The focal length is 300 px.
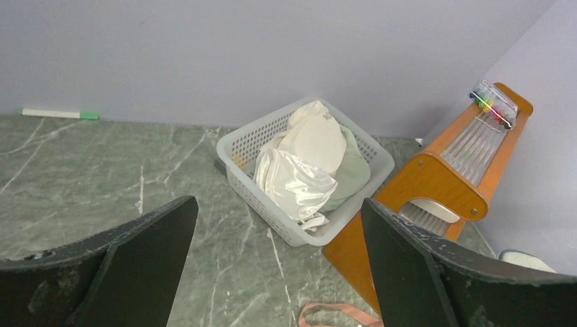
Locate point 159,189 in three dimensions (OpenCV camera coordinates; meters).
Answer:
(-0.236, 0.048, 0.553)

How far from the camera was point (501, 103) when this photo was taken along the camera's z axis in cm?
61.0

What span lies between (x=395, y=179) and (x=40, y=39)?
23.17 inches

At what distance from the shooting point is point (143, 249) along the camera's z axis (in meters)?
0.097

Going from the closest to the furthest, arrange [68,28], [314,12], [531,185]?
[68,28]
[314,12]
[531,185]

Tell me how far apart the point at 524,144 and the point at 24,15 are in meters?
1.057

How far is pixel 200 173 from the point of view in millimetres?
608

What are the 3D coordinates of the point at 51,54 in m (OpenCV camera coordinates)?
(-0.393, -0.181, 0.499)

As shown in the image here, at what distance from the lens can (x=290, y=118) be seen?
684mm

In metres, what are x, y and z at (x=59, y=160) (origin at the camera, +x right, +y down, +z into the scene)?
(-0.399, -0.005, 0.521)

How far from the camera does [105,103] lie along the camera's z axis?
1.945 feet

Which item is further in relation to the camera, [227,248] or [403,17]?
[403,17]

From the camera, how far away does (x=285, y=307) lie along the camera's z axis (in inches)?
19.59

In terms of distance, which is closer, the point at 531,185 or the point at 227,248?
the point at 227,248

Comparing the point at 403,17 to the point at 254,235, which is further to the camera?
the point at 403,17

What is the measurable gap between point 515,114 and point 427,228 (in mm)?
319

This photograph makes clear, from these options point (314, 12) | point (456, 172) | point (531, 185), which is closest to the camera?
point (456, 172)

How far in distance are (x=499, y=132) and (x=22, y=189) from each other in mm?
828

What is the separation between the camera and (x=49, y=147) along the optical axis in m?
0.530

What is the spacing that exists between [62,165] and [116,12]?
27.3 cm

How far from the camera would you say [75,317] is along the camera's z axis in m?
0.067

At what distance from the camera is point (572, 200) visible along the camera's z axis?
674 millimetres

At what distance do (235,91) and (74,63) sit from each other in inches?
11.47
